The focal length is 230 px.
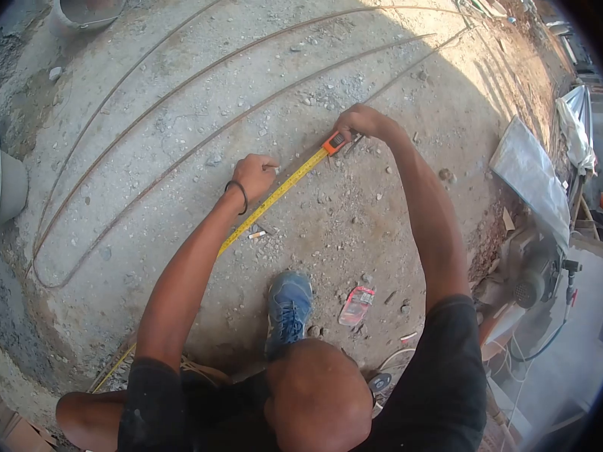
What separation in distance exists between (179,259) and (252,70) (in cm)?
43.1

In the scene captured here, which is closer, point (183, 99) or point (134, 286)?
point (183, 99)

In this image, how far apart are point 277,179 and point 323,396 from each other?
0.420 metres

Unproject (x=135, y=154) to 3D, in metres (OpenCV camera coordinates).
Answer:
(-0.352, -0.158, 0.385)

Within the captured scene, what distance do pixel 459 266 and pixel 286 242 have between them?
37.2 cm

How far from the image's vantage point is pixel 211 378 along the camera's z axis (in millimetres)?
468

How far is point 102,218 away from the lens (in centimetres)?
37.1

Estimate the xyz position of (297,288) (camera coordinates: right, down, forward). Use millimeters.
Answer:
(-9, 136, 489)

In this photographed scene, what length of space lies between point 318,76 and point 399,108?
0.238m

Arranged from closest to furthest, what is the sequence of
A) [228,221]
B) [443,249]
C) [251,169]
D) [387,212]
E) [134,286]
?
[443,249] < [228,221] < [251,169] < [134,286] < [387,212]

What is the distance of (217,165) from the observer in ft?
1.503

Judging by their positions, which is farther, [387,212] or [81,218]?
[387,212]

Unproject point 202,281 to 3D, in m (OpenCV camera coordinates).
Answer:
(-0.130, 0.073, 0.279)

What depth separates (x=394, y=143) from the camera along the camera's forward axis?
0.346 m

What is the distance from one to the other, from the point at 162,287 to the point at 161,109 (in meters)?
0.382

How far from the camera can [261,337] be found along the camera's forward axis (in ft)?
1.802

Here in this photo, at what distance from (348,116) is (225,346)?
1.977ft

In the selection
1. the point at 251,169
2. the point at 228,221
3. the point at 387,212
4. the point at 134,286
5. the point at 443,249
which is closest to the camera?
the point at 443,249

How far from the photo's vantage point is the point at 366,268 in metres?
0.603

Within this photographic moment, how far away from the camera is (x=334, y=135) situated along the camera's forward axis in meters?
0.418

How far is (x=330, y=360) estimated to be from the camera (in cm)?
18.0

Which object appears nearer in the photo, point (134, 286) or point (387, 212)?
point (134, 286)

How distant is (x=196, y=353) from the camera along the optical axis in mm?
517
